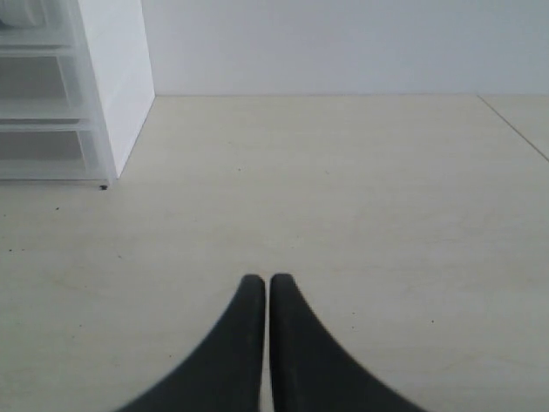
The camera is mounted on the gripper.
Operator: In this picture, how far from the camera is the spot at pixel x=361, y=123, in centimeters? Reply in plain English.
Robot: The depth of the spot at pixel x=361, y=123 is 59.7 cm.
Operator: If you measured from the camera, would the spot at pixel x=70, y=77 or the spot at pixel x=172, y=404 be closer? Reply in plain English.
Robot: Of the spot at pixel x=70, y=77 and the spot at pixel x=172, y=404, the camera is closer to the spot at pixel x=172, y=404.
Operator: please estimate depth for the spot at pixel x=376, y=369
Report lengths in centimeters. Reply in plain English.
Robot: In camera coordinates, the spot at pixel x=376, y=369 has a depth of 29.9 cm.
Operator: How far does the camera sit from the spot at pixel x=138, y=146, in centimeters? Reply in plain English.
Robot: Measured from the camera, the spot at pixel x=138, y=146 is 53.6 cm away.
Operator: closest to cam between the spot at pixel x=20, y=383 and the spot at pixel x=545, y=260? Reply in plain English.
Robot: Of the spot at pixel x=545, y=260 and the spot at pixel x=20, y=383, the one nearer the lens is the spot at pixel x=20, y=383.
